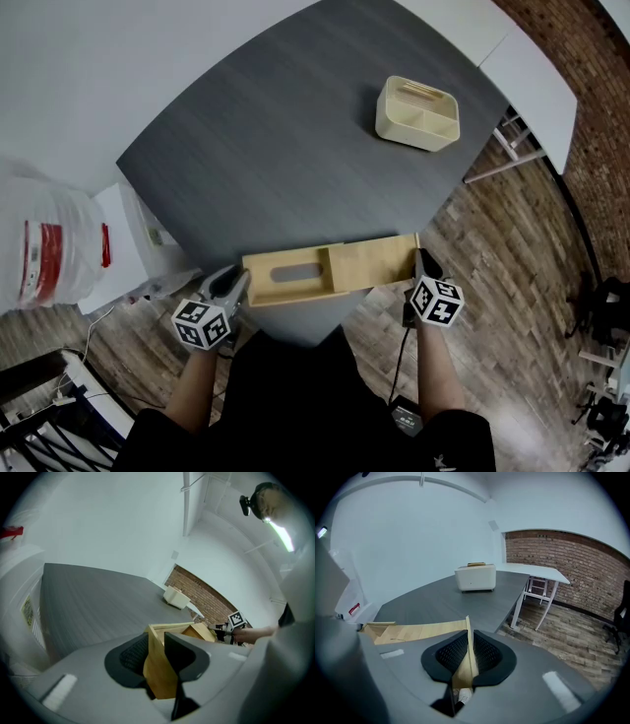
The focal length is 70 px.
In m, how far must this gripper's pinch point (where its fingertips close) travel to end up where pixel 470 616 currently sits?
0.145

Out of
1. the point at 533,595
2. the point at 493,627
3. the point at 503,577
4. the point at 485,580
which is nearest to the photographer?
the point at 493,627

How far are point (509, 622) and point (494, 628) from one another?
1.038 m

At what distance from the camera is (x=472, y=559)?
3.456ft

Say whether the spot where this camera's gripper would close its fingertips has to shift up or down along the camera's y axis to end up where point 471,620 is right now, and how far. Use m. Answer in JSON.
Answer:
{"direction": "down", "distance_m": 0.024}

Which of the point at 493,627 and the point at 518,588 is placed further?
the point at 518,588

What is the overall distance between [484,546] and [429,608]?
1.335 metres

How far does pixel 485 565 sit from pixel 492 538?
1427 millimetres

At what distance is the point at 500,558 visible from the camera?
1.397 m

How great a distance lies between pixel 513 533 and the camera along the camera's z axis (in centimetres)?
110.1

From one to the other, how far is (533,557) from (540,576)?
0.927 metres

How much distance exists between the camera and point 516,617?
0.815m

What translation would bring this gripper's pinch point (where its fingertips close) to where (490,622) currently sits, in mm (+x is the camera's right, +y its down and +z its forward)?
(63, 25, 109)

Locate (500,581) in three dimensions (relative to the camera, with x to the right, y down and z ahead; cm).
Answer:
(19.5, -11.0, 49.6)

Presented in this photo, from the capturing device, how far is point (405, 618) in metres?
0.270

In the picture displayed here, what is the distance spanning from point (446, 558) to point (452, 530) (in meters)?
0.379

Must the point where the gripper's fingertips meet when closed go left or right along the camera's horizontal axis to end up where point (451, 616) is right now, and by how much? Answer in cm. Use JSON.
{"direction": "left", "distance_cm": 7.2}

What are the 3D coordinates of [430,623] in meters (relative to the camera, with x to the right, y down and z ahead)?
(-0.149, 0.094, 0.238)

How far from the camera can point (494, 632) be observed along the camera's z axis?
7.45 inches

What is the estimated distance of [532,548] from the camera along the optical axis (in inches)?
39.99

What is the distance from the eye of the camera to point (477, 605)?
0.298m

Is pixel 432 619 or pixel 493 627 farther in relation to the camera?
pixel 432 619

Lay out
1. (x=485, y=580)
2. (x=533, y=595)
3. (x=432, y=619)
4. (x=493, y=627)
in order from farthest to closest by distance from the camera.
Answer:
(x=533, y=595) > (x=485, y=580) > (x=432, y=619) > (x=493, y=627)

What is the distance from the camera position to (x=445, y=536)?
0.689 meters

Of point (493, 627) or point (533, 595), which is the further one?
point (533, 595)

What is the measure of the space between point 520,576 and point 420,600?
2.582ft

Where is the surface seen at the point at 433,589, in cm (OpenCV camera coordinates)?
(-30.6, -6.1, 54.6)
